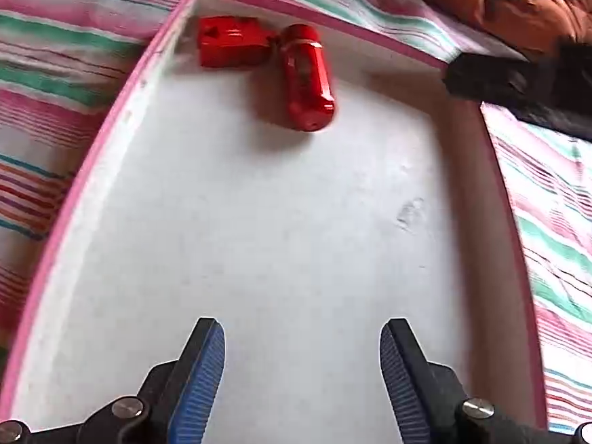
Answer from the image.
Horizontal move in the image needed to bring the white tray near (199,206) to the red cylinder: right.
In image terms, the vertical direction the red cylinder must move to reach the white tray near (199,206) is down.
